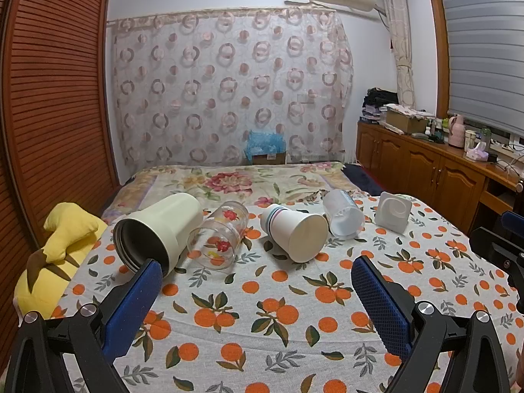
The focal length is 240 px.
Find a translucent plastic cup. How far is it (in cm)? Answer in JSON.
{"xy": [214, 244], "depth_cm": 35.2}
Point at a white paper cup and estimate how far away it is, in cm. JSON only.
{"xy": [301, 234], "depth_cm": 29.7}
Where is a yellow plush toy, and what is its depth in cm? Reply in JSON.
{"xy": [66, 251], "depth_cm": 43.3}
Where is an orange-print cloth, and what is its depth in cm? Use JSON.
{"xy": [269, 341], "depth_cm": 20.2}
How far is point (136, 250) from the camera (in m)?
0.299
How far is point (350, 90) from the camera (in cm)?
209.8
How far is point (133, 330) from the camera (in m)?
0.074
